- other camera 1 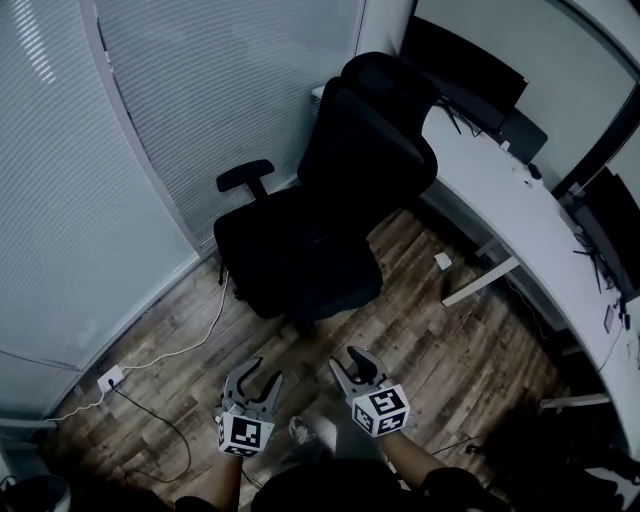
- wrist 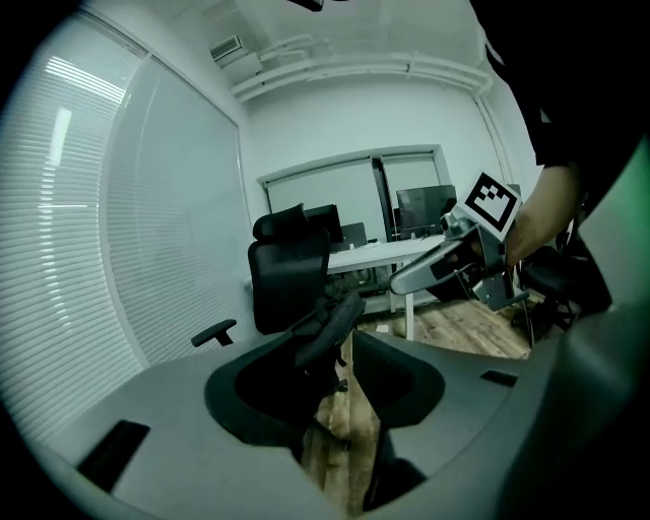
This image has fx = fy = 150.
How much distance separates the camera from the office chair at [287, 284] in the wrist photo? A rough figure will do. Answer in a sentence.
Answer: The range from the camera to the office chair at [287, 284] in the wrist photo is 80 cm.
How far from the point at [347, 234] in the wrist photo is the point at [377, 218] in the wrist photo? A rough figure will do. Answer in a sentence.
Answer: The straight-line distance between the point at [377, 218] in the wrist photo and the point at [347, 234] in the wrist photo is 50 cm.
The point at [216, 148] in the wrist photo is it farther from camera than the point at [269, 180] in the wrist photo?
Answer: Nope.
